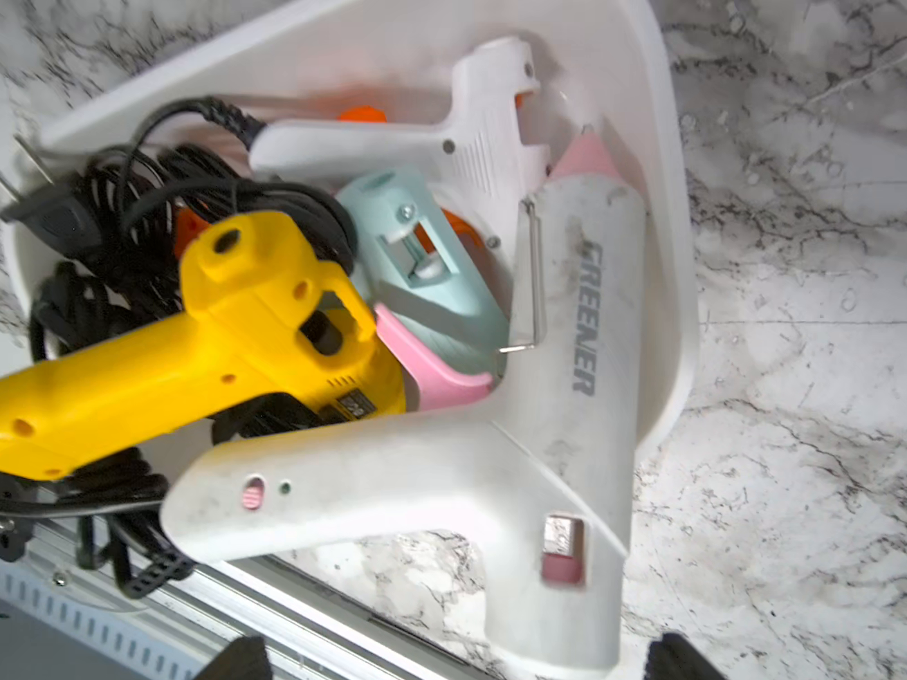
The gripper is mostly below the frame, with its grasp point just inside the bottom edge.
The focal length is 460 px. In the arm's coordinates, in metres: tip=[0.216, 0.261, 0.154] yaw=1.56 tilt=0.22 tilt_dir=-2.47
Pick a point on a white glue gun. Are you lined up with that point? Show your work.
White glue gun: pixel (512, 468)
Spot straight below the gripper: (477, 568)
Error right in the image: about 0.009 m
Error up in the image: about 0.025 m
Image right, in the arm's axes = (cos(yaw), sin(yaw)) = (cos(1.56), sin(1.56)) = (0.011, 1.000)
Image up, in the arm's axes = (-sin(yaw), cos(yaw)) = (-1.000, 0.011)
Move = error right * image right + error up * image up = 0.009 * (0.011, 1.000) + 0.025 * (-1.000, 0.011) = (-0.025, 0.009) m
Goal = tip + move = (0.216, 0.261) + (-0.025, 0.009) = (0.191, 0.270) m
Length of the move = sqrt((-0.025)^2 + 0.009^2) = 0.027 m
Lined up (within 0.02 m)? 0.027 >= 0.02, so no
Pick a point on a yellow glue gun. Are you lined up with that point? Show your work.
Yellow glue gun: pixel (245, 344)
Spot straight below the gripper: (477, 568)
Error right in the image: about -0.066 m
Error up in the image: about 0.053 m
Image right, in the arm's axes = (cos(yaw), sin(yaw)) = (cos(1.56), sin(1.56)) = (0.011, 1.000)
Image up, in the arm's axes = (-sin(yaw), cos(yaw)) = (-1.000, 0.011)
Move = error right * image right + error up * image up = -0.066 * (0.011, 1.000) + 0.053 * (-1.000, 0.011) = (-0.054, -0.065) m
Goal = tip + move = (0.216, 0.261) + (-0.054, -0.065) = (0.162, 0.196) m
Length of the move = sqrt((-0.054)^2 + (-0.065)^2) = 0.085 m
Lined up (within 0.02 m)? 0.085 >= 0.02, so no
